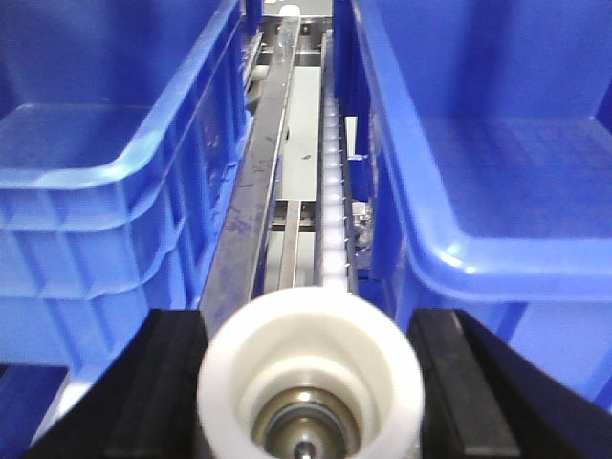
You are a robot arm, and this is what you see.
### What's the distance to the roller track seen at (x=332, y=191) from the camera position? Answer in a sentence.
Measured from the camera, the roller track seen at (x=332, y=191) is 51.4 centimetres away.

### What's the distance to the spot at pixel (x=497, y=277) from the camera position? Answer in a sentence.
Measured from the camera, the spot at pixel (x=497, y=277) is 16.6 centimetres away.

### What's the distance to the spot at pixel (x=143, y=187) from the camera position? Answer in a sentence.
Measured from the camera, the spot at pixel (x=143, y=187) is 25.3 centimetres away.

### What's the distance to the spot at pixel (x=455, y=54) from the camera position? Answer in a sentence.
Measured from the camera, the spot at pixel (x=455, y=54) is 56.7 centimetres away.

